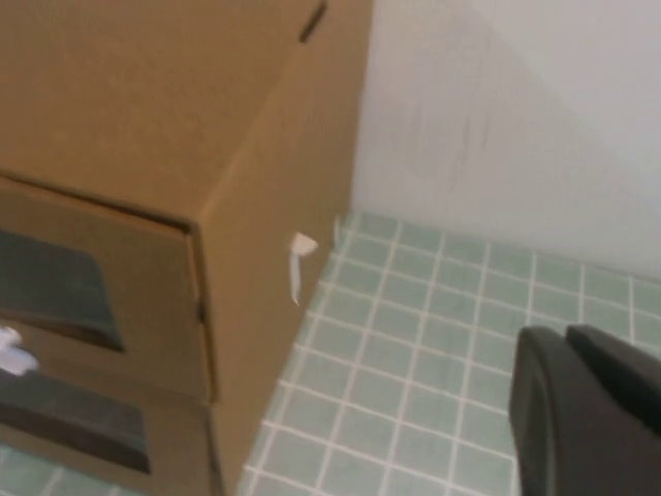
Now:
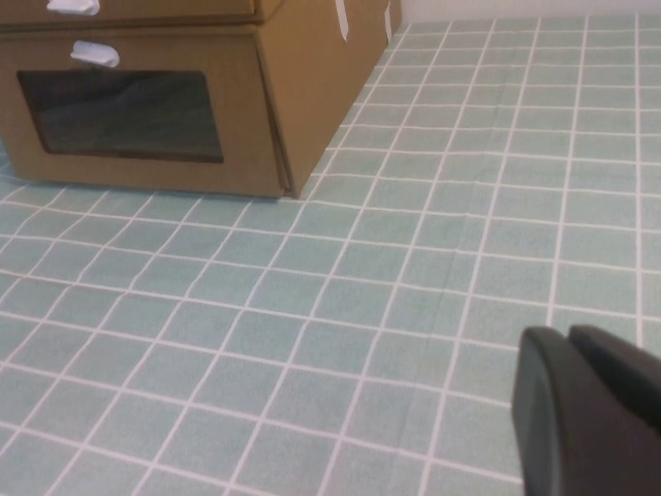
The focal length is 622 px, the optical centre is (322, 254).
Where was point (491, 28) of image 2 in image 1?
[440, 246]
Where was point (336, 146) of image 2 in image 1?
[273, 419]
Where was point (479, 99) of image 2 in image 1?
[426, 367]
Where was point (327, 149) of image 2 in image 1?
[263, 423]
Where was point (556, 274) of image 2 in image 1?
out of view
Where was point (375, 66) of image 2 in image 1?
[321, 283]
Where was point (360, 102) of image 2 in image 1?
[303, 342]
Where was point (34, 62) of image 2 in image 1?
out of view
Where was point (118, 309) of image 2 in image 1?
out of view
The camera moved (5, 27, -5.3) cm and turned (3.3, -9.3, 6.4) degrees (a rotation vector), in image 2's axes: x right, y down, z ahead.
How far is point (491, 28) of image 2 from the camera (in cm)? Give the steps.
Match in image 1: (440, 246)
Lens distortion: small
Without the rotation = (440, 246) rotated by (-3.3, 9.3, -6.4) degrees = (549, 263)
Disparity in y = 263 - 28 = 235 px
Pixels from centre = 263 - 254 = 9 px
Depth = (focal length · move down - pixels from centre · move ahead) / disparity = (622 · 27 - 9 · (-5.3)) / 235 = (16794 - (-47.7)) / 235 = 16841.7 / 235 = 71.7 cm
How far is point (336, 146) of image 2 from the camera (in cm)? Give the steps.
Match in image 1: (273, 419)
Lens distortion: small
Without the rotation = (273, 419) rotated by (-3.3, 9.3, -6.4) degrees = (395, 457)
Disparity in y = 457 - 146 = 311 px
Pixels from centre = 457 - 254 = 203 px
Depth = (focal length · move down - pixels from centre · move ahead) / disparity = (622 · 27 - 203 · (-5.3)) / 311 = (16794 - (-1075.9)) / 311 = 17869.9 / 311 = 57.5 cm
